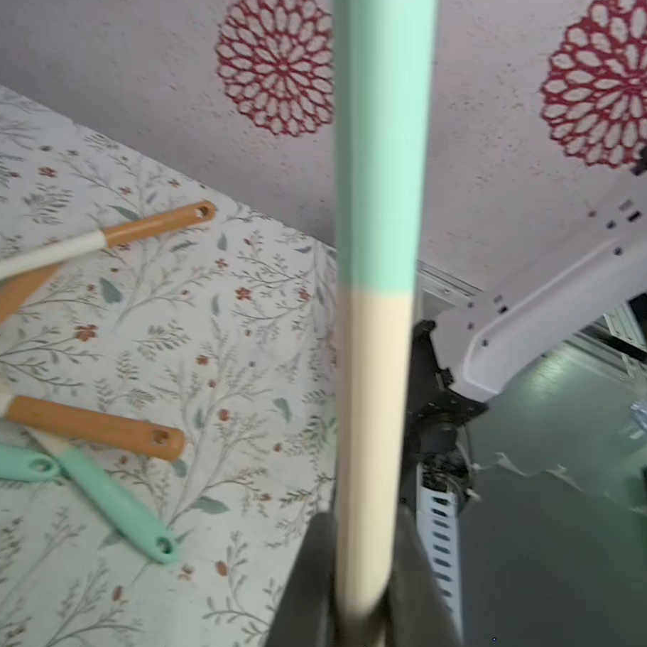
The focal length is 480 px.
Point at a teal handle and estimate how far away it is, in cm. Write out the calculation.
Position in the image: (122, 508)
Opposite edges: (65, 451), (175, 561)
Size in pixels = √((175 - 65)² + (561 - 451)²) = 156 px
Physical size ≈ 11.3 cm
Depth = focal length × physical size / size in pixels = 480 × 11.3 / 156 = 34.8 cm
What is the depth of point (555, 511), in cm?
54.0
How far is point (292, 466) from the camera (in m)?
0.44
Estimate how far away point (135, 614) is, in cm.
32.1
